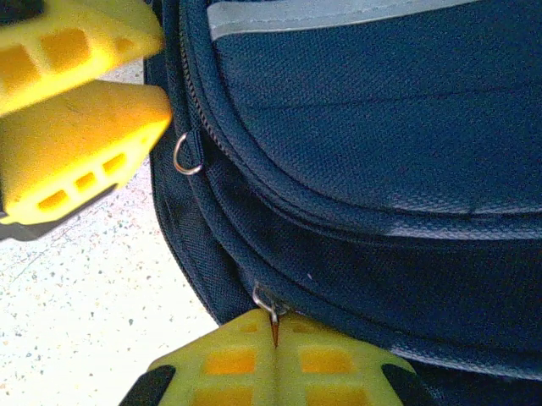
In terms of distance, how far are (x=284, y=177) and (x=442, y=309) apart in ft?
0.155

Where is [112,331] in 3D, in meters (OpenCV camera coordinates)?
(-0.098, 0.077, 0.202)

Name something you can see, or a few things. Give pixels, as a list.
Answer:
- backpack (364, 127)

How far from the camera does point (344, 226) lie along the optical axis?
0.240 feet

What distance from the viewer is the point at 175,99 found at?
106mm

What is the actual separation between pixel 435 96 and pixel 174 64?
3.01 inches

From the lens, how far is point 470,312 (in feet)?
0.242

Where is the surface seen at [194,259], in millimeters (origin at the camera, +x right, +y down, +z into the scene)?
(-25, 17, 105)

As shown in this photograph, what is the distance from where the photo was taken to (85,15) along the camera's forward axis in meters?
0.071

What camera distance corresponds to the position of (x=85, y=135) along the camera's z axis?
0.355 ft

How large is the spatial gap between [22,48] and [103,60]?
1.8 centimetres

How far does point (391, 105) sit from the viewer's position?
0.256 feet

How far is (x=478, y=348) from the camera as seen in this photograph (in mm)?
70

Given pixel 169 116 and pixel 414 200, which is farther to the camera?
pixel 169 116

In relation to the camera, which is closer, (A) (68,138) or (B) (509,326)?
(B) (509,326)

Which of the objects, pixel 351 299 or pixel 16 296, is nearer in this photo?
pixel 351 299

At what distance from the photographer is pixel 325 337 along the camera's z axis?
73 mm

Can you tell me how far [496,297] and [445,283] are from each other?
0.036 ft
